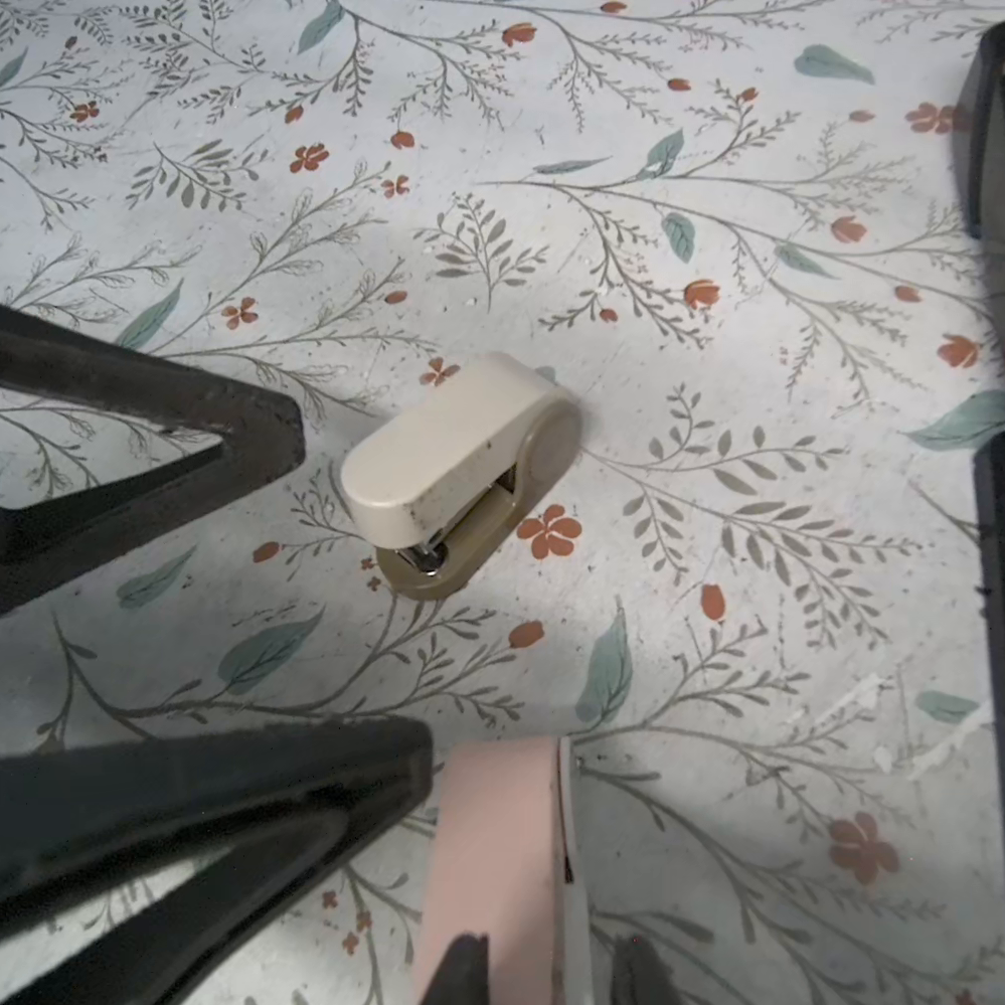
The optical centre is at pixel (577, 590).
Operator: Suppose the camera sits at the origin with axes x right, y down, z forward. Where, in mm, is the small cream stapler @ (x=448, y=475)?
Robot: [-24, -24, 158]
